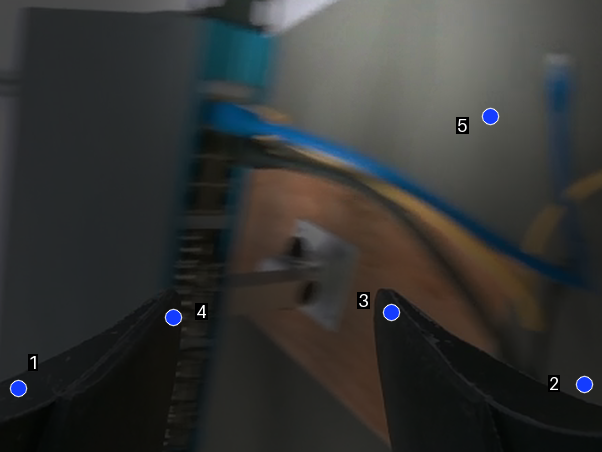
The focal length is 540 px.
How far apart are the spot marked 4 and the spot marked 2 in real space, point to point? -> Approximately 0.368 m.
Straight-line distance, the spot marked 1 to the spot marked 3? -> Roughly 0.080 m.
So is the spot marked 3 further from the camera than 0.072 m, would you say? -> yep
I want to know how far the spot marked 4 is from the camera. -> Estimated at 0.135 m.
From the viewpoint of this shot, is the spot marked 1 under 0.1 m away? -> yep
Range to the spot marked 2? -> I'd say 0.395 m.
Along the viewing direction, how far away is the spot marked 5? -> 0.460 m.
